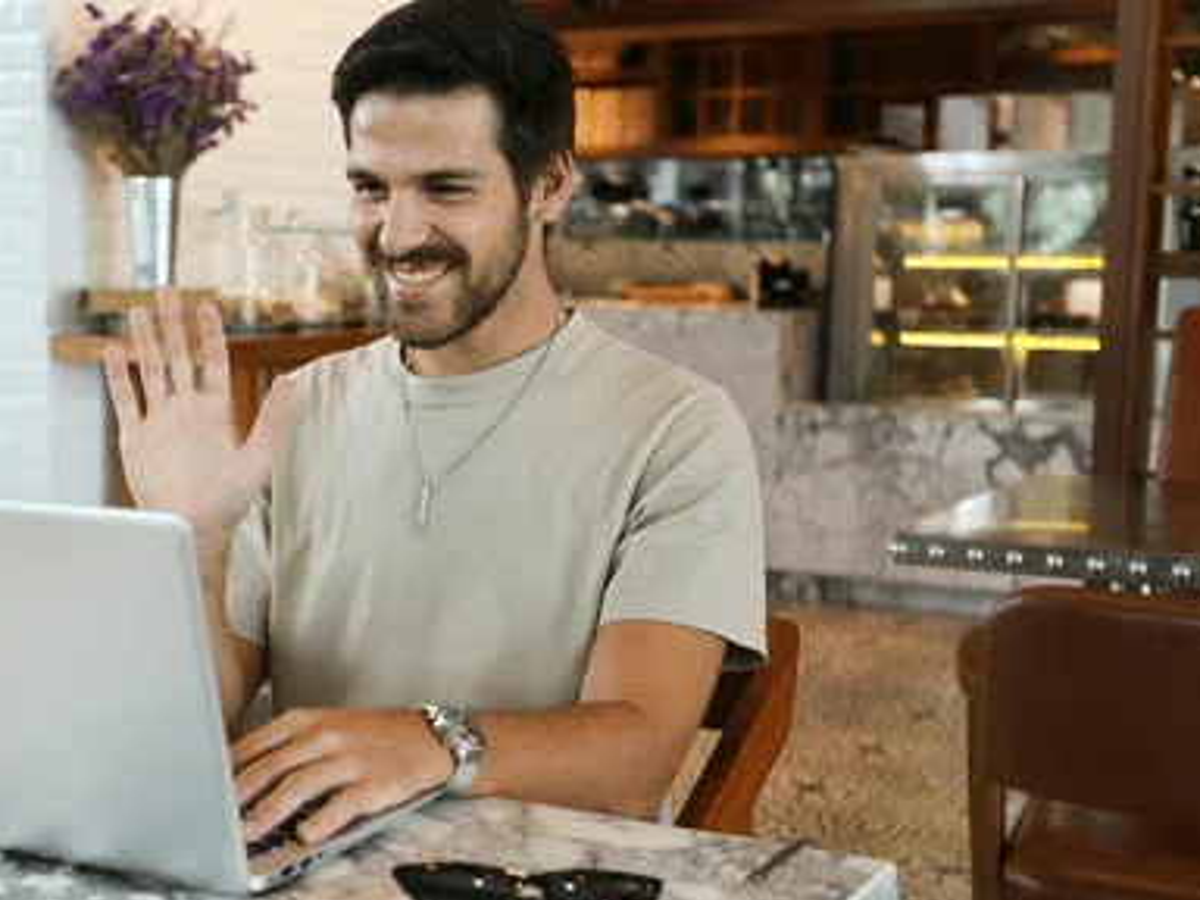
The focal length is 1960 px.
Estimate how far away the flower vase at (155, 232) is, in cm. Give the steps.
Endpoints: (151, 175), (151, 289)
Real size ≈ 21.9 cm
Apparent size = 289 - 175 = 114 px
Distance from the camera = focal length * real size / apparent size = 1960 * 21.9 / 114 = 376.5 cm
